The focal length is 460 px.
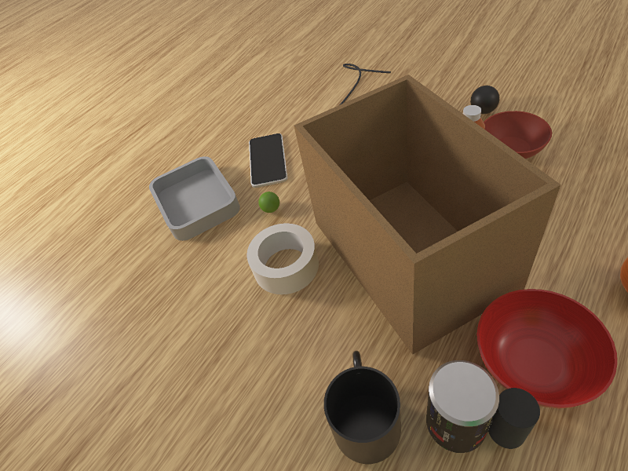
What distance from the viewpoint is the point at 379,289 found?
65.7 centimetres

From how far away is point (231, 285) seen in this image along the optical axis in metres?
0.783

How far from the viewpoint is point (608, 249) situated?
28.15 inches

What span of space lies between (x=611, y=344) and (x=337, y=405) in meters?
0.348

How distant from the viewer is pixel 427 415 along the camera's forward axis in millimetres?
565

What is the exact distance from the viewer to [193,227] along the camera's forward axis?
0.853 meters

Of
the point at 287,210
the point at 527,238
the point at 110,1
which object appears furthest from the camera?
the point at 110,1

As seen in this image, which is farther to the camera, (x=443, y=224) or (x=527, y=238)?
(x=443, y=224)

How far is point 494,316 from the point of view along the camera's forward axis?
636mm

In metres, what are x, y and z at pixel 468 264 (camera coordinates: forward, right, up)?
(0.551, 0.184, -0.035)

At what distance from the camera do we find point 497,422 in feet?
1.741

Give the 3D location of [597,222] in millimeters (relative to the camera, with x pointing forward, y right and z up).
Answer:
(750, 461, 21)

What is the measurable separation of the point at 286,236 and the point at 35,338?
1.489ft

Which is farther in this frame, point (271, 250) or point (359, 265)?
point (271, 250)

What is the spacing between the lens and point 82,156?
1.092 metres

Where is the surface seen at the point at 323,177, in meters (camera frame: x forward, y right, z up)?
(0.659, 0.013, 0.083)

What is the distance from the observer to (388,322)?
2.272 ft

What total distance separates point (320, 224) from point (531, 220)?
36.2 centimetres

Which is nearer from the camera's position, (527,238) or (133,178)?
(527,238)

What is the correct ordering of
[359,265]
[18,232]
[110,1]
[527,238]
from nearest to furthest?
[527,238] < [359,265] < [18,232] < [110,1]

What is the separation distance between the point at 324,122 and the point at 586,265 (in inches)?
17.83

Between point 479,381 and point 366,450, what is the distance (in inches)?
5.91

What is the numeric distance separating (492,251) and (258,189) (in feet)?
1.653
